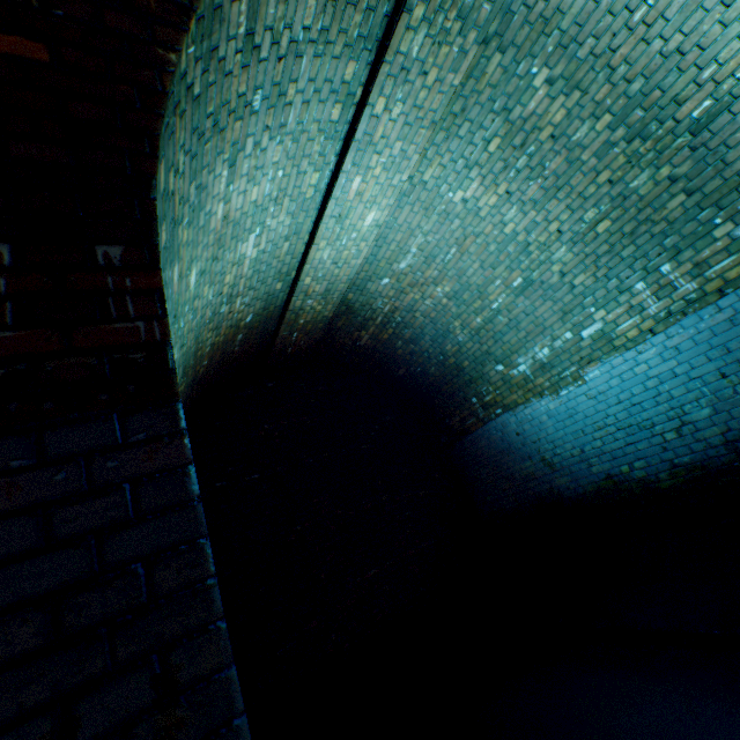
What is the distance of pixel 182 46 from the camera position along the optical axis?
4.74ft

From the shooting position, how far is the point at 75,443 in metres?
0.89

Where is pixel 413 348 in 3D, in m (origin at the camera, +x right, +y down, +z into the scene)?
(0.75, -0.37, 6.44)

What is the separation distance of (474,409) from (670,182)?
12.3 feet

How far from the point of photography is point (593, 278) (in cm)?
423

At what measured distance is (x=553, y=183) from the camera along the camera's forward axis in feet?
13.0

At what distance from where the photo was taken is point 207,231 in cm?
275

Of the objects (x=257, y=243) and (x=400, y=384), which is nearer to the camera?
(x=257, y=243)

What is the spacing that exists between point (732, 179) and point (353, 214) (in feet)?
11.3

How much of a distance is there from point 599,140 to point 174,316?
417 cm

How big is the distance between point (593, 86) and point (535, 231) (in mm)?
1388

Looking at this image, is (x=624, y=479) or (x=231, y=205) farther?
(x=624, y=479)

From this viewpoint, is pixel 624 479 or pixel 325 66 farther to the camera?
pixel 624 479

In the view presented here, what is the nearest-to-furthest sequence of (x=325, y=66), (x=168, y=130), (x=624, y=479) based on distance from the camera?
(x=168, y=130), (x=325, y=66), (x=624, y=479)

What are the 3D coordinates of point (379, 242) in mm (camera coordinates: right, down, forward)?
(128, -1663, 4816)

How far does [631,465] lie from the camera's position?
431 cm

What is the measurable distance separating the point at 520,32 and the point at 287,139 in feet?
7.04

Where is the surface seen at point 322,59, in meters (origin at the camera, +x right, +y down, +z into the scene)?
(-0.34, -2.20, 2.62)

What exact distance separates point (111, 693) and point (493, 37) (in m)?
4.41

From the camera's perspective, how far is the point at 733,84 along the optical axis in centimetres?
298

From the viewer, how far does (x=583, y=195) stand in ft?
12.9

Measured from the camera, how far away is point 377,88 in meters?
2.99

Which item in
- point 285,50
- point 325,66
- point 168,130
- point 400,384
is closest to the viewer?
point 168,130
